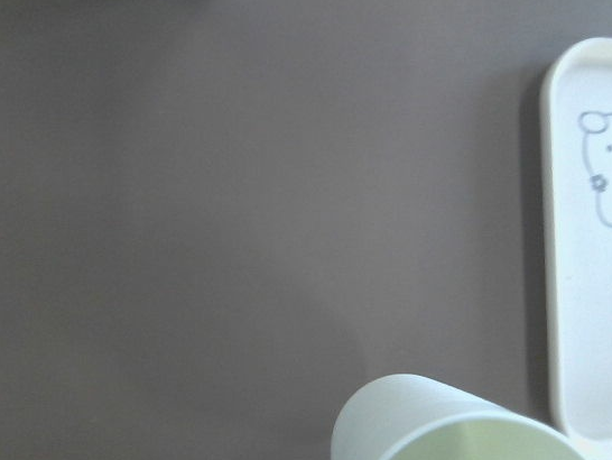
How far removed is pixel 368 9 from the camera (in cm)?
26.6

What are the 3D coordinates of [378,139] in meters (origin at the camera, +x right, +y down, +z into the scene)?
(0.036, -0.045, 0.262)

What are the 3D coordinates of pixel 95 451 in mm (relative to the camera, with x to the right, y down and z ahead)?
(-90, 95, 221)

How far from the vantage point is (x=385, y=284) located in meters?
0.257

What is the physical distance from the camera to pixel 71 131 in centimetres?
22.9

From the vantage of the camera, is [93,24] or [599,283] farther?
[599,283]

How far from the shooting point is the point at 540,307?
0.277m

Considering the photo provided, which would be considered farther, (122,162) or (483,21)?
(483,21)

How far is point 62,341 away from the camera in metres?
0.221

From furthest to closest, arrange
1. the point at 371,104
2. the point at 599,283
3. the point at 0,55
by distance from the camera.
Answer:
the point at 599,283 → the point at 371,104 → the point at 0,55

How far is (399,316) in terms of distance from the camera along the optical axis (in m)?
0.258

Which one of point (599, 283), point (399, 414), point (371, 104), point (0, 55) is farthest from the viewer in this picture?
point (599, 283)

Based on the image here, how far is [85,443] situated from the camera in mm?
221

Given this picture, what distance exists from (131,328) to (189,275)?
0.111 ft

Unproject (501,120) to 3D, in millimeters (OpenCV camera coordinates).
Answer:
(104, -58, 279)

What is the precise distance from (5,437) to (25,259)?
74mm

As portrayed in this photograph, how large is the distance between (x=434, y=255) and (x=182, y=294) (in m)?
0.126

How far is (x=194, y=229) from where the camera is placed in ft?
0.780

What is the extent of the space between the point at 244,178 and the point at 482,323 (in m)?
0.142

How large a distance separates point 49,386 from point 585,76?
313 mm

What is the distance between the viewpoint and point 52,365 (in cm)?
22.0

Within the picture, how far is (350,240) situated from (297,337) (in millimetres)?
53

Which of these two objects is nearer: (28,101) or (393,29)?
(28,101)
